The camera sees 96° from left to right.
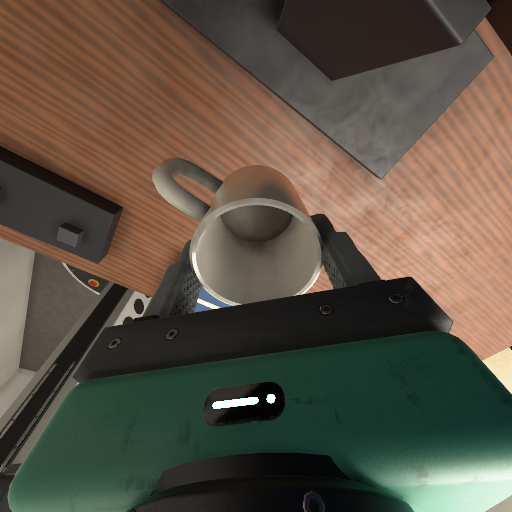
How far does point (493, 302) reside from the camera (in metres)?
0.559

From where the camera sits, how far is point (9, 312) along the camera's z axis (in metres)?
1.384

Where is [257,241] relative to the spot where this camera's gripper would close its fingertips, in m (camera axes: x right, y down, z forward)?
(0.001, -0.001, 0.050)

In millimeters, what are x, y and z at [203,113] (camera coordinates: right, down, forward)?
(-76, -207, 333)

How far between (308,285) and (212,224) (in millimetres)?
84

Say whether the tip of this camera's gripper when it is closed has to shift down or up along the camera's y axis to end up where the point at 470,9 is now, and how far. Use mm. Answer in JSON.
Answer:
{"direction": "up", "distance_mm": 103}

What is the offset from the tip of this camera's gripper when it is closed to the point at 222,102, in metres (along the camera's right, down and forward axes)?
(-0.048, -0.206, 0.161)

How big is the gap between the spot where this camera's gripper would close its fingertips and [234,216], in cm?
4.6

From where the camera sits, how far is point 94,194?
39.0 cm

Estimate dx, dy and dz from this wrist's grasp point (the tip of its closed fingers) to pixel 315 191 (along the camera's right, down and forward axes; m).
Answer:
(0.104, -0.100, 0.235)

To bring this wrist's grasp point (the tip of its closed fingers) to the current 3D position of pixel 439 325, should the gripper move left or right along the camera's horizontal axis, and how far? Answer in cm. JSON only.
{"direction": "right", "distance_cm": 4.7}

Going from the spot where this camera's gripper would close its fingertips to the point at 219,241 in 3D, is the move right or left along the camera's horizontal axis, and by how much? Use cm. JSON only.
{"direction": "left", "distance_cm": 2.9}

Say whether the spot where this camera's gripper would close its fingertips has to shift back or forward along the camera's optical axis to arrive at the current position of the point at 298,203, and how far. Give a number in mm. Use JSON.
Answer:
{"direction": "back", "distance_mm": 38}

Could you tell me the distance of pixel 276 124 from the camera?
34.2 cm

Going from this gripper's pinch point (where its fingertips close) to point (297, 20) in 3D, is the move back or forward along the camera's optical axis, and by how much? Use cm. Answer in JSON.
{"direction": "forward", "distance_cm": 4.5}

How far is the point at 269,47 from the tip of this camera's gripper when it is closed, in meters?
0.266

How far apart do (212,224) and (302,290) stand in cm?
8.2

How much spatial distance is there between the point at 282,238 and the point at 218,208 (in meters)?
0.099

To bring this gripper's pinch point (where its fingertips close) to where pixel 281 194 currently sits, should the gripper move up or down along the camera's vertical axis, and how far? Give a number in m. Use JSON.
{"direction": "up", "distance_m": 0.021}

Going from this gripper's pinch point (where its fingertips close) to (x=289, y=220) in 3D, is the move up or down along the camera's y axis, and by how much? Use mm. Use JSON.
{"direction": "up", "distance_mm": 19}
